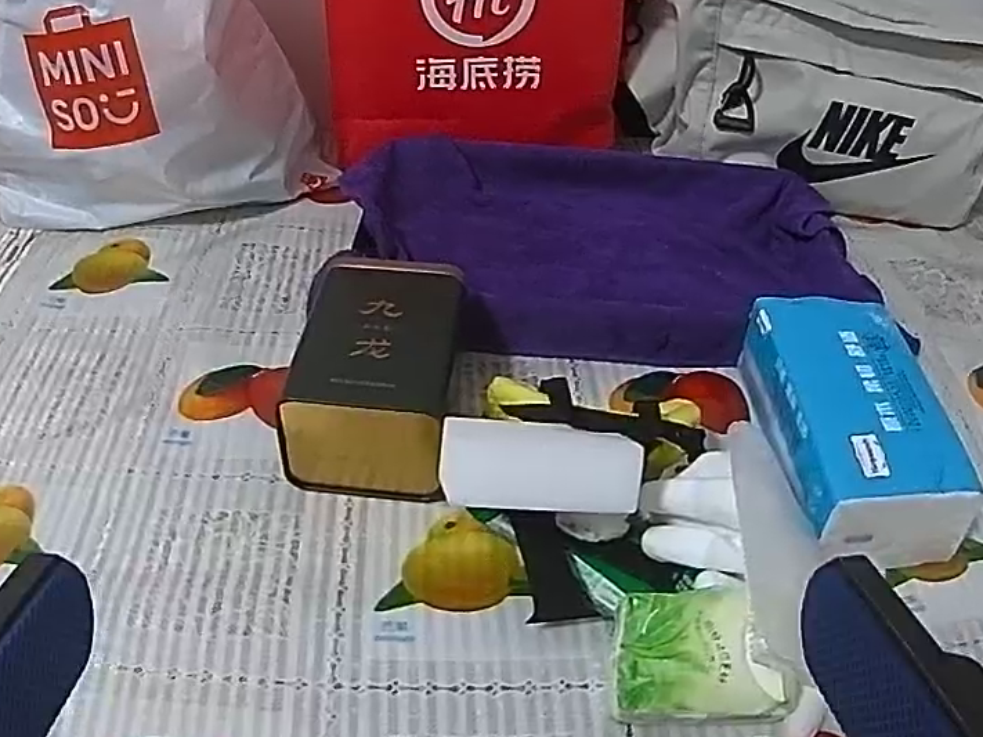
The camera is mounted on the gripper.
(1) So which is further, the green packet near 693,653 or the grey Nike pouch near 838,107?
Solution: the grey Nike pouch
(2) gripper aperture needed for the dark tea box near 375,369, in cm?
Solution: 7.9 cm
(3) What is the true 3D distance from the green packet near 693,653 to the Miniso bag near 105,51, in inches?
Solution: 19.3 in
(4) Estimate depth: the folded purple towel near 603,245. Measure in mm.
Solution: 604 mm
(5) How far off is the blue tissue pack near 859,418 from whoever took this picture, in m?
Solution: 0.384 m
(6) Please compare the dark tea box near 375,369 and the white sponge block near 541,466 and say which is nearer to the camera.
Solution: the white sponge block
